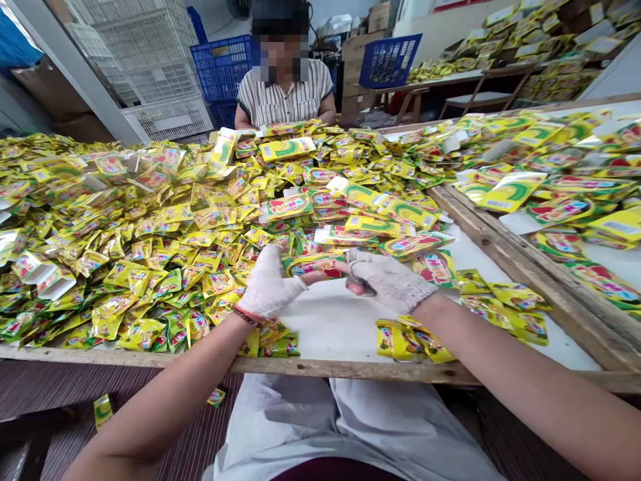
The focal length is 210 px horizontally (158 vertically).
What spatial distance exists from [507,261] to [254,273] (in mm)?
413

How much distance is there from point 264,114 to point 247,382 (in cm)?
132.7

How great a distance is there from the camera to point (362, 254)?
1.093 feet

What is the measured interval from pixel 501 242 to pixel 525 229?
10.3 cm

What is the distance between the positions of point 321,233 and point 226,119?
2.267m

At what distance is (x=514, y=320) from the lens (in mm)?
357

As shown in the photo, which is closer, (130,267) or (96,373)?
(130,267)

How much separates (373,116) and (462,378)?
3485 mm

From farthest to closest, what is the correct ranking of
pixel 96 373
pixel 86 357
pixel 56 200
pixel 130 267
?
pixel 96 373
pixel 56 200
pixel 130 267
pixel 86 357

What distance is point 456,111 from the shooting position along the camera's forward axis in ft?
7.634

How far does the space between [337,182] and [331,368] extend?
43.5 centimetres

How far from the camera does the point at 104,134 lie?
64.20 inches

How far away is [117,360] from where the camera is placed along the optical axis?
24.2 centimetres

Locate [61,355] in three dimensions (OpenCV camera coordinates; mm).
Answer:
(-404, 244, 238)

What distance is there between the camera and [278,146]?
18.90 inches

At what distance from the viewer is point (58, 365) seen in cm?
71.0

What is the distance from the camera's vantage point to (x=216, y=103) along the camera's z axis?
62.18 inches

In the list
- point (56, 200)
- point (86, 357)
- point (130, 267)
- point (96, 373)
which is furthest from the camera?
point (96, 373)

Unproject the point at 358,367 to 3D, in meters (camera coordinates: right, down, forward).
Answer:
(0.043, 0.206, 0.273)

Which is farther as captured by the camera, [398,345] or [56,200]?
[56,200]

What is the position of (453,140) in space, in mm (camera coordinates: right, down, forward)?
(372, -387, 737)

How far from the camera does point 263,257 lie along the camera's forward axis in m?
0.301

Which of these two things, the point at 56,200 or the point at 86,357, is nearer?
the point at 86,357
